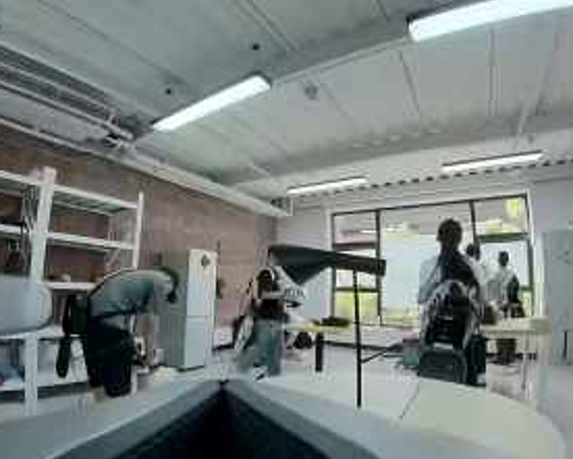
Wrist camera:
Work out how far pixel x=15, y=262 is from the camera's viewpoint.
Around 182.9 centimeters

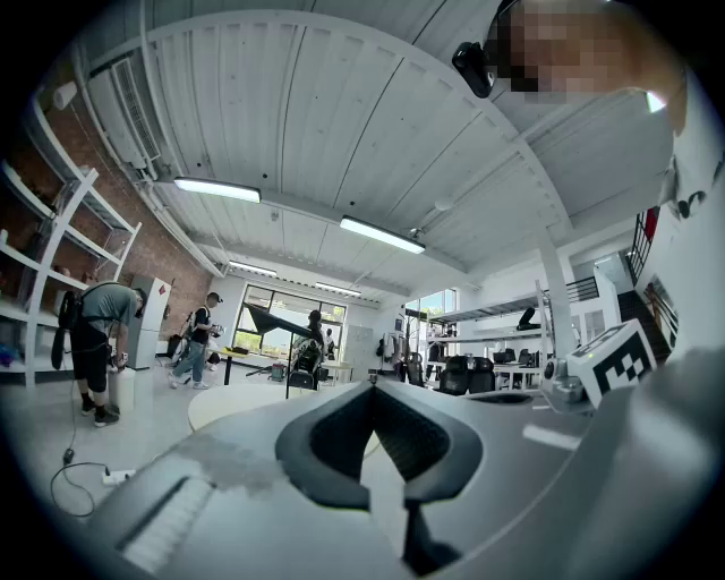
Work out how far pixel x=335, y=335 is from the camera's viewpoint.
Around 526.0 centimeters

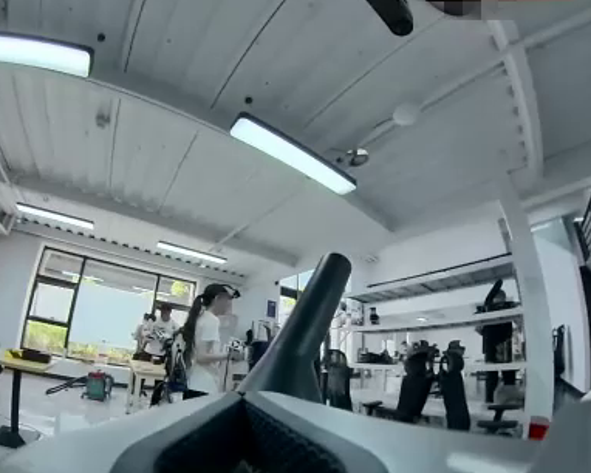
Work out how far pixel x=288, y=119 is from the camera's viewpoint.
Around 180.9 centimeters

